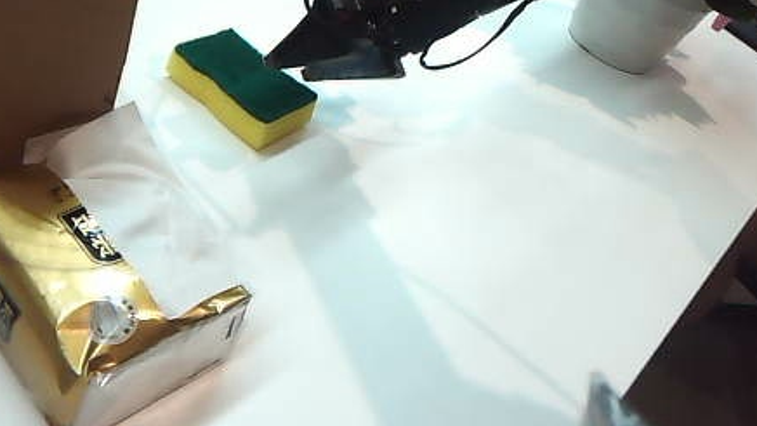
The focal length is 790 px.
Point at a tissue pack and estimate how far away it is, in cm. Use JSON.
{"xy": [85, 336], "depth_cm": 36.4}
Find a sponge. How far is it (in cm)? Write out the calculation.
Position in the image: (256, 101)
Edge pixels: (185, 44), (296, 130)
Size in the image = √((296 - 185)² + (130 - 44)²) = 140 px
True size ≈ 11.2 cm
Depth = focal length × true size / size in the image = 790 × 11.2 / 140 = 63.2 cm
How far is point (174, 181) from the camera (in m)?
0.47
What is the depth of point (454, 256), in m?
0.59
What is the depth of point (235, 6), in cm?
76.0
